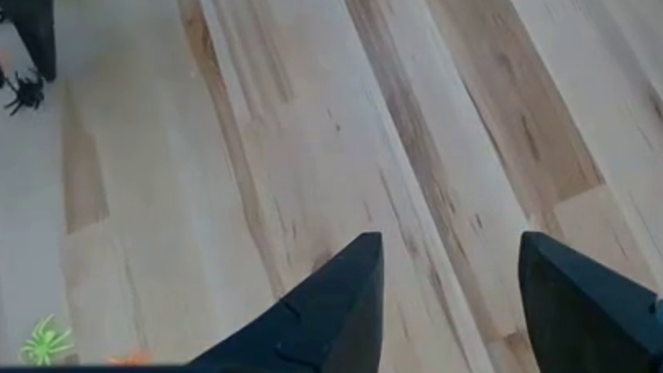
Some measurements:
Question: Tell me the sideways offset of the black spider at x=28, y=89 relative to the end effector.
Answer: left by 270mm

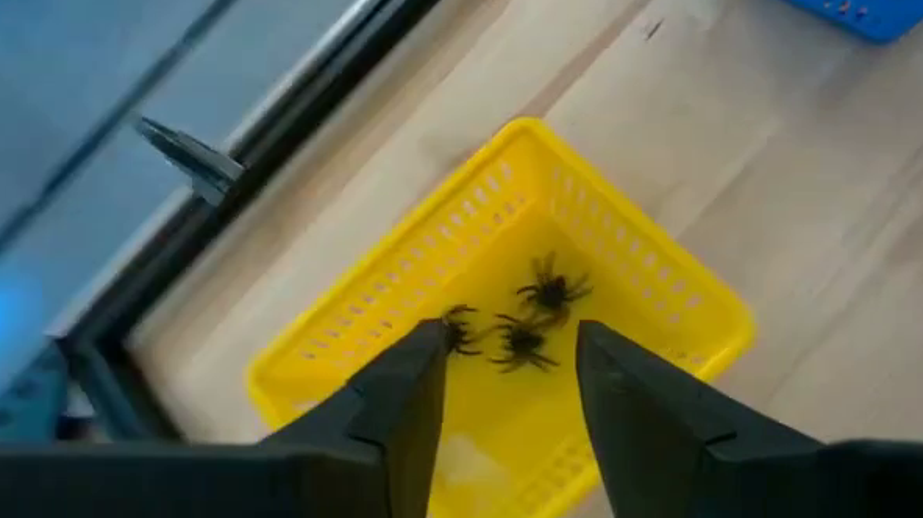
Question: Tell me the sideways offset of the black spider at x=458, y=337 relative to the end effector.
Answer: left by 16mm

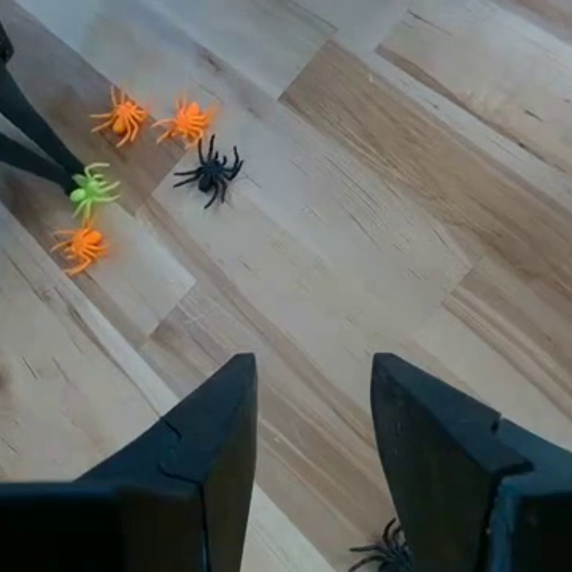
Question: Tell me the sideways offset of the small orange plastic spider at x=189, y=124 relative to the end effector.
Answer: left by 51mm

